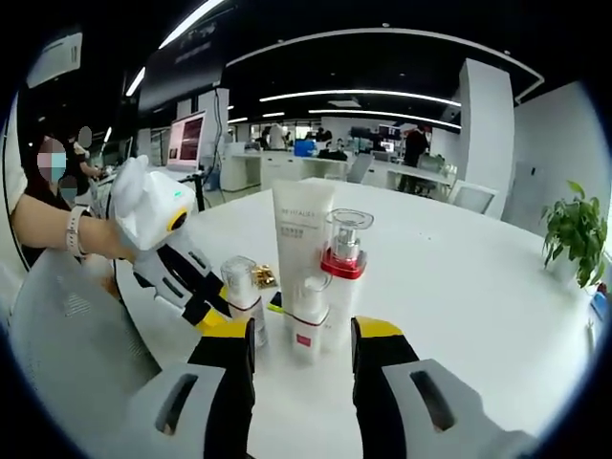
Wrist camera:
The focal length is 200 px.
What is the distance between the camera and pixel (451, 101)?
2.98 m
Estimate how far from the lens pixel (220, 198) is.
3.25 m
Looking at this photo, what's the depth of pixel (261, 229)?
0.53 m
From the camera, how far is pixel (456, 111)?
3.44 m
Is pixel (395, 115) in front of pixel (143, 263), as seen from the camera?
No
Depth of pixel (300, 258) from the viewer?
0.19 m
